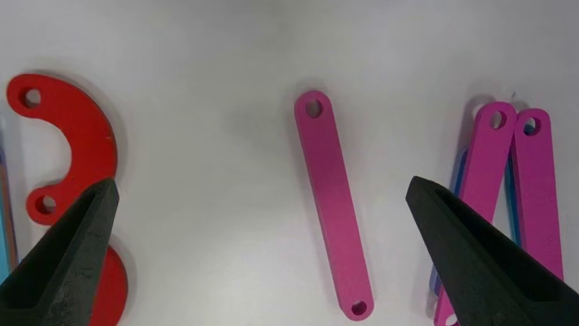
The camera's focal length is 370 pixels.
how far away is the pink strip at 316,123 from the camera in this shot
18.3 cm
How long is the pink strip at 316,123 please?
12.8 cm
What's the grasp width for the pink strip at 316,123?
1.9 cm
